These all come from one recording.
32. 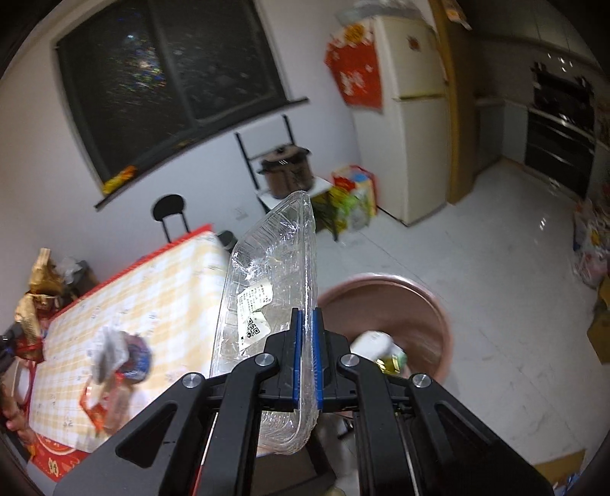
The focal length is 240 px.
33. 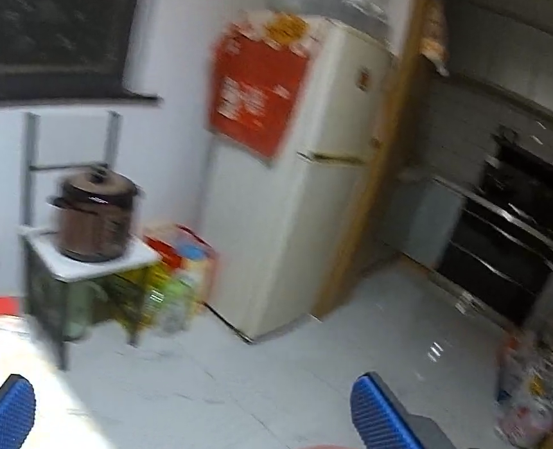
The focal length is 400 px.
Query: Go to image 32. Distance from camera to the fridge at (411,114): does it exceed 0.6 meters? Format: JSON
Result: {"estimate": true}
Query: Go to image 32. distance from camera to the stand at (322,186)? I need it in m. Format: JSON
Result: {"estimate_m": 1.32}
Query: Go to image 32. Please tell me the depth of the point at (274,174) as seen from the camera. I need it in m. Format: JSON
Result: {"estimate_m": 1.19}
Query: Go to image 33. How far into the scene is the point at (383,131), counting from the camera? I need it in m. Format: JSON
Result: {"estimate_m": 1.71}
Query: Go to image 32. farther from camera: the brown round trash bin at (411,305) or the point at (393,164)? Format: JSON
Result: {"estimate": "point at (393,164)"}
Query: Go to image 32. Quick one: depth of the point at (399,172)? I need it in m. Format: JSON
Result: {"estimate_m": 1.29}
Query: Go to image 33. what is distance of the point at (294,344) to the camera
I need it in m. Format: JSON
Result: {"estimate_m": 1.81}
